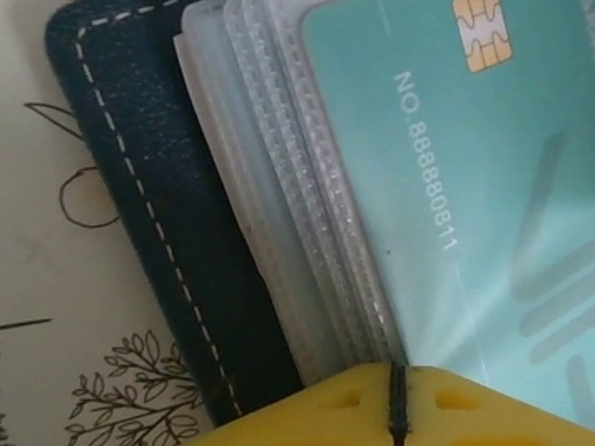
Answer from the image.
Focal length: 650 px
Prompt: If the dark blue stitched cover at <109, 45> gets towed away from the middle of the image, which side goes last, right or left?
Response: right

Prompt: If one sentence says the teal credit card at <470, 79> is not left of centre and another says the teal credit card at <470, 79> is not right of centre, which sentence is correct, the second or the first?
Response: the first

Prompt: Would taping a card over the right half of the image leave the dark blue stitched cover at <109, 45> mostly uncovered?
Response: yes

